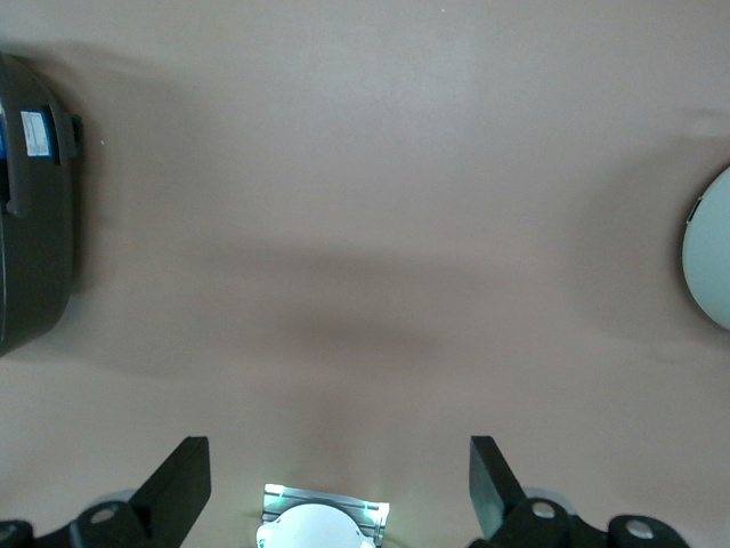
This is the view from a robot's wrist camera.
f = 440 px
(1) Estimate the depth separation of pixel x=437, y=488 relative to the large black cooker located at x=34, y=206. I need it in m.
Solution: Around 0.211 m.
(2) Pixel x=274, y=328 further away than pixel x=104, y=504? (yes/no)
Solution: Yes.
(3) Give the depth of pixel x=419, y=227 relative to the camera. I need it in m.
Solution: Around 0.562 m.
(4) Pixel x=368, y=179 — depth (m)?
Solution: Around 0.547 m.
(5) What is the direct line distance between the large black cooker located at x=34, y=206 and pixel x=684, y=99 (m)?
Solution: Around 0.732 m.
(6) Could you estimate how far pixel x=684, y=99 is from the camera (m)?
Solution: Around 0.509 m.
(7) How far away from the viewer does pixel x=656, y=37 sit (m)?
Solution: Around 0.492 m.
